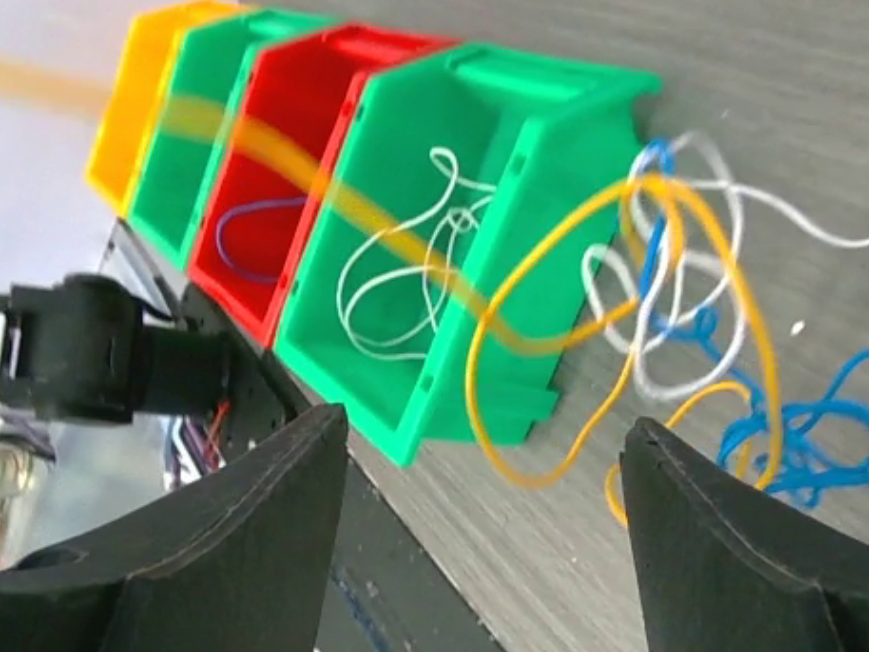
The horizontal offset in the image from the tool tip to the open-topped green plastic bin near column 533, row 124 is 1.6 cm right.
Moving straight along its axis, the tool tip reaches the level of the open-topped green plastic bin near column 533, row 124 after 14.9 cm.
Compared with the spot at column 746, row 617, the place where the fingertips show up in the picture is higher.
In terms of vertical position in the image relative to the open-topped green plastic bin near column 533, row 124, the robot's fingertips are further down.
